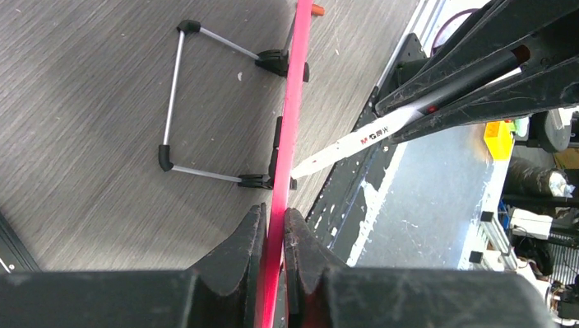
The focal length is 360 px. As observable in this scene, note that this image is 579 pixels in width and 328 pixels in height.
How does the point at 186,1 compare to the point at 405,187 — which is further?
the point at 405,187

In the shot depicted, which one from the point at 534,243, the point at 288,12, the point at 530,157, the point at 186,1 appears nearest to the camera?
the point at 186,1

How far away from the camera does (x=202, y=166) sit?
0.375 metres

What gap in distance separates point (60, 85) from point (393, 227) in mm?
528

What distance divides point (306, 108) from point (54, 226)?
32.2 cm

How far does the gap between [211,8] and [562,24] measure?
1.075 ft

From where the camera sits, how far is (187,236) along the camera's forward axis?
36.2 cm

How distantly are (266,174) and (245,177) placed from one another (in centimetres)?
3.0

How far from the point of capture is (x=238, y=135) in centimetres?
40.7

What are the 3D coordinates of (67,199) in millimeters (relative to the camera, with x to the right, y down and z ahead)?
(-186, 29, 290)

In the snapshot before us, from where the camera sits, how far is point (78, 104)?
0.296 m

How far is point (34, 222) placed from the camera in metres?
0.274

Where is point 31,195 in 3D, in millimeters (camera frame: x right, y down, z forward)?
(-205, 25, 272)

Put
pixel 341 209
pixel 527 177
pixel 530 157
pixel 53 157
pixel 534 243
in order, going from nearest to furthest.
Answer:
pixel 53 157
pixel 341 209
pixel 527 177
pixel 530 157
pixel 534 243

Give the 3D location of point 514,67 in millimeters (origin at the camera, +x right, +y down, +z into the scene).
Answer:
(102, -44, 164)

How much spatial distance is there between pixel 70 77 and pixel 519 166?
3589 mm

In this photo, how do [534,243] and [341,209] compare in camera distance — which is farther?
[534,243]

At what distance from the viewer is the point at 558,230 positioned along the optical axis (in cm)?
331.5

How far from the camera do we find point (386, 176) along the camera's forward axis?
61.0 cm

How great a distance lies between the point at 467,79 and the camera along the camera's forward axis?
0.538 feet

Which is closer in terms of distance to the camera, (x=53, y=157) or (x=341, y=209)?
(x=53, y=157)

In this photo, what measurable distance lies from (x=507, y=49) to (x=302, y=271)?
5.67 inches

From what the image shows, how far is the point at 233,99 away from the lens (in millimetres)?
404
